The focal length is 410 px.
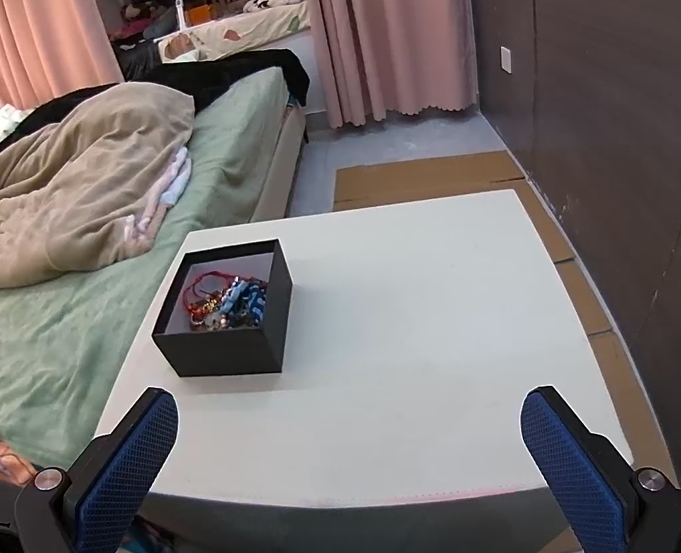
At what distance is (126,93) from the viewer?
778mm

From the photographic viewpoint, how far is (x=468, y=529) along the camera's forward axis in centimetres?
28.0

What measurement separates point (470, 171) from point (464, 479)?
132.7 cm

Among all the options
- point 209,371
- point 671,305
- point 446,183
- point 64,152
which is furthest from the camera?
point 446,183

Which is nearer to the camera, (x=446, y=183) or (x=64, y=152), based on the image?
(x=64, y=152)

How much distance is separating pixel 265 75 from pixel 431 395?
1.267m

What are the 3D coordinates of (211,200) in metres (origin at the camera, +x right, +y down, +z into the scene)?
(-0.224, -0.131, 0.681)

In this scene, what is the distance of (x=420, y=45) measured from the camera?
61.10 inches

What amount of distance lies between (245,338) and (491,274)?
9.26 inches

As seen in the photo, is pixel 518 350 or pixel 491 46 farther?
pixel 491 46

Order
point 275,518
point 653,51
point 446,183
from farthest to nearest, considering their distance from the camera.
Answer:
point 446,183
point 653,51
point 275,518

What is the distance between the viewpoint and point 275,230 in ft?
1.678

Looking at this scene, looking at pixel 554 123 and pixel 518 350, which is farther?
pixel 554 123

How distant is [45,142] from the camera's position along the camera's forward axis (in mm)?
740

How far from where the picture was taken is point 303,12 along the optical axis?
5.050ft

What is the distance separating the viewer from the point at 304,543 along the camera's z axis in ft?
1.115

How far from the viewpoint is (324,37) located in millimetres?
1507

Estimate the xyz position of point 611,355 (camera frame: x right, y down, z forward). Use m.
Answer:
(0.579, 0.171, 0.737)

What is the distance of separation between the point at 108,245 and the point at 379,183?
3.510 ft

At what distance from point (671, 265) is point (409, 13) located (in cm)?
143.9

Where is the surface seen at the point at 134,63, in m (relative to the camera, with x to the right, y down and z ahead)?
(-1.023, -1.052, 1.660)

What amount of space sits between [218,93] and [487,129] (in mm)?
1135

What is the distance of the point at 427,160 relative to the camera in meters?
1.508
